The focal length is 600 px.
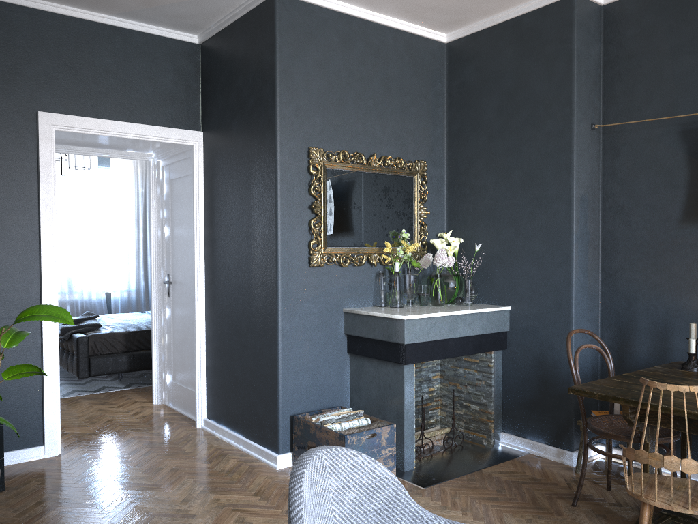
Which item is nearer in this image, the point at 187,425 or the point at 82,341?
the point at 187,425

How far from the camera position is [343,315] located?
13.4 ft

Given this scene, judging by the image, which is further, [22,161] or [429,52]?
[429,52]

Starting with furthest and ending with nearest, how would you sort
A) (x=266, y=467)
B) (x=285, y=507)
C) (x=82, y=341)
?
(x=82, y=341)
(x=266, y=467)
(x=285, y=507)

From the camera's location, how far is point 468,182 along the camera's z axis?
4.48 meters

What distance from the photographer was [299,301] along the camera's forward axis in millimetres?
3873

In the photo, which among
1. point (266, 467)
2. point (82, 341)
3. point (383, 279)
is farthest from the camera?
point (82, 341)

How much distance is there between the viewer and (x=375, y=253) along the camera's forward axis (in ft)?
13.8

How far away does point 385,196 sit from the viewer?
4264 mm

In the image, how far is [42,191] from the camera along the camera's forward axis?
3.95 metres

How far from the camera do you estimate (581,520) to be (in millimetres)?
3037

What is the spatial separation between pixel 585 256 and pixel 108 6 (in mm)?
3548

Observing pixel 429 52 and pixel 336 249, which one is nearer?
pixel 336 249

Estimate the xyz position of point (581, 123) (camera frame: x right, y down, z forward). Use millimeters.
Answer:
(1466, -933, 3818)

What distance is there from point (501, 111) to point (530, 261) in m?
1.08

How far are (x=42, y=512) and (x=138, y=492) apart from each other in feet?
1.59

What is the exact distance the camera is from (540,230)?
3.99 metres

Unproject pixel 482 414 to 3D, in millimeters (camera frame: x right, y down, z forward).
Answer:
(948, 1010, 4277)

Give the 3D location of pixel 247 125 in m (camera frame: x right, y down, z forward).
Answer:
(-0.68, -0.98, 4.05)

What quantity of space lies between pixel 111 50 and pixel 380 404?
3.06m

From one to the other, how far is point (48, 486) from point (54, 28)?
2911mm

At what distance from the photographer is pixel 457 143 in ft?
15.0

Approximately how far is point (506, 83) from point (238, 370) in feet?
8.96
